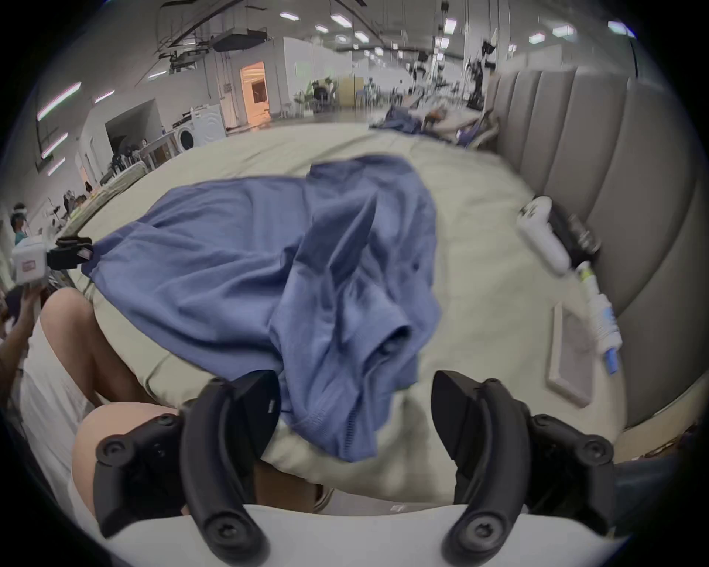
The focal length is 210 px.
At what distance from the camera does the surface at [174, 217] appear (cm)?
~25.5 centimeters
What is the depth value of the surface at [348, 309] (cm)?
~15.5 centimeters
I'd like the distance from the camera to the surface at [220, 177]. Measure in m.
~0.381 meters
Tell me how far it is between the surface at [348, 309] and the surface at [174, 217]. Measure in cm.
~34.0 centimeters
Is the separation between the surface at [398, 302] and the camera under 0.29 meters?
Yes
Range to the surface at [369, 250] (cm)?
~19.4 centimeters
